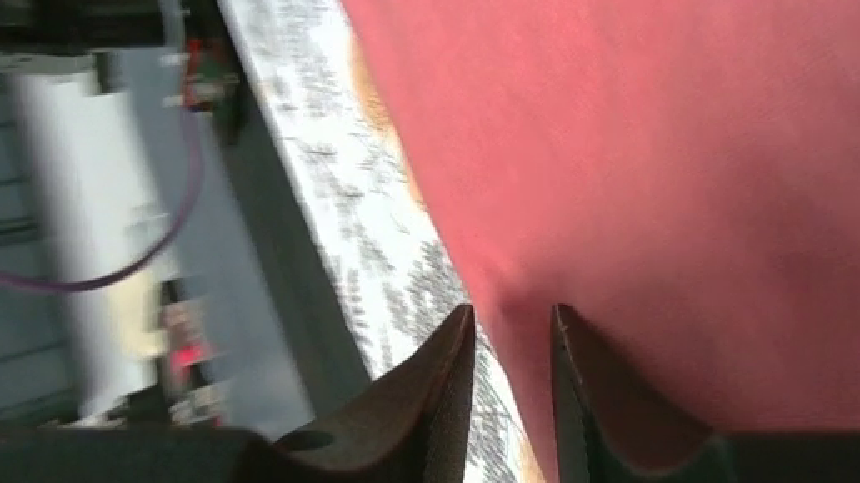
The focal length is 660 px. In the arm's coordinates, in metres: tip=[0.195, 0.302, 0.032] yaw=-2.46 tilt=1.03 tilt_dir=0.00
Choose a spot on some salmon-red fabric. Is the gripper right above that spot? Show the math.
Salmon-red fabric: at (714, 77)
Where the gripper would land: (523, 314)
Error right in the picture: about 0.048 m
Error up in the picture: about 0.055 m
Picture right, in the arm's axes = (cos(yaw), sin(yaw)) = (cos(-2.46), sin(-2.46)) = (-0.777, -0.630)
Picture up, in the arm's axes = (-sin(yaw), cos(yaw)) = (0.630, -0.777)
Move = error right * picture right + error up * picture up = 0.048 * (-0.777, -0.630) + 0.055 * (0.630, -0.777) = (-0.003, -0.073) m
Goal = tip + move = (0.195, 0.302) + (-0.003, -0.073) = (0.192, 0.229) m
Distance to move = sqrt((-0.003)^2 + (-0.073)^2) = 0.073 m
Lined up (within 0.02 m)? 0.073 >= 0.02, so no
